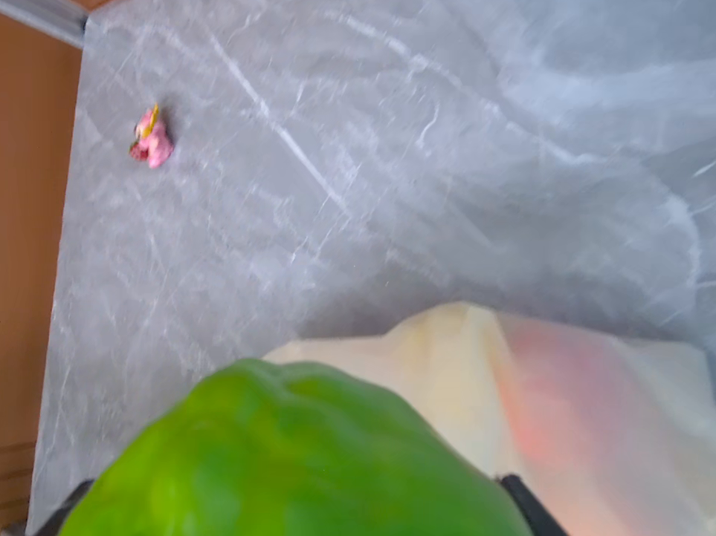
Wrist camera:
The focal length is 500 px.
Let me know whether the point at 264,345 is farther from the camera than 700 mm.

no

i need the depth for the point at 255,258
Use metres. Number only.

0.493

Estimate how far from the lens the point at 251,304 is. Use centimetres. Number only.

49.1

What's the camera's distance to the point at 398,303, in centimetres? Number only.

41.3

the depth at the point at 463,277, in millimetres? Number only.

389

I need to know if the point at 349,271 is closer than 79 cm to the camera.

yes

